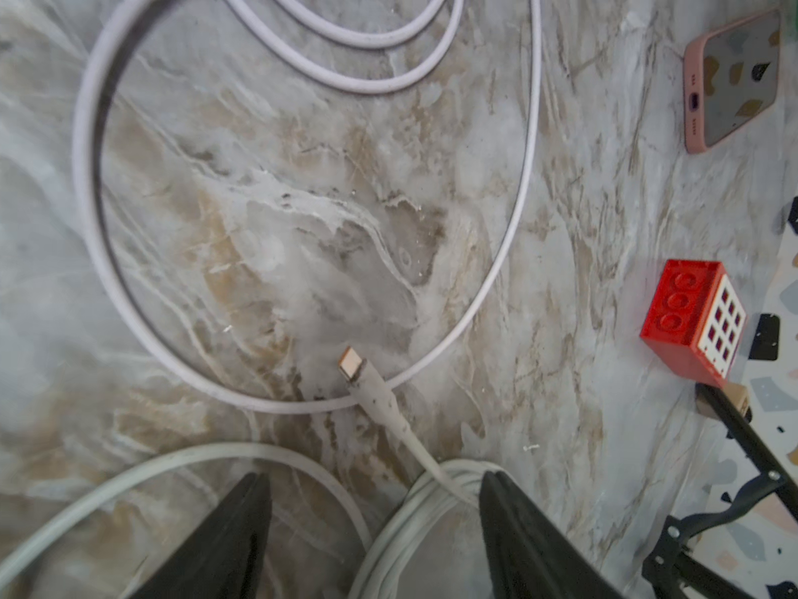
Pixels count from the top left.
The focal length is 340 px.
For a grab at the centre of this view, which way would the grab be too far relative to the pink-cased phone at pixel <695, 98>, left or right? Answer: Left
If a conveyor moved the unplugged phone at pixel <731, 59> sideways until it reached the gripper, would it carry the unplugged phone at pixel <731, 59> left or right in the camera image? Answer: Left
